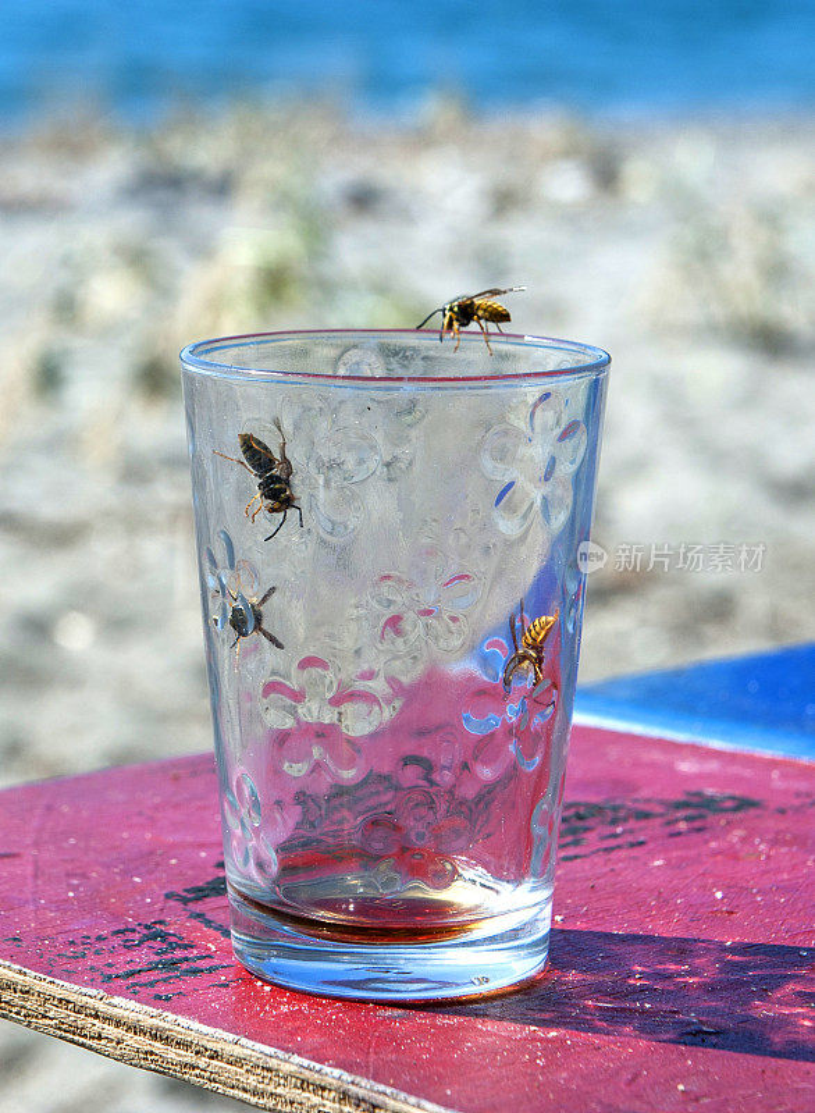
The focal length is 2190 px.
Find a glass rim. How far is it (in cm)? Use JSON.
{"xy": [417, 383], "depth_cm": 32.7}
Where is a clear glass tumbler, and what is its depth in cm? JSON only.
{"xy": [394, 643], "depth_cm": 33.8}
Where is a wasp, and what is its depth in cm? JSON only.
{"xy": [267, 476], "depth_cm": 33.4}
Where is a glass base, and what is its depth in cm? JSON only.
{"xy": [391, 953], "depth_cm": 33.9}
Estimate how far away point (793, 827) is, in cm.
44.0
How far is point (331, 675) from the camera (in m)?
0.34
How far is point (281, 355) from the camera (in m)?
0.37
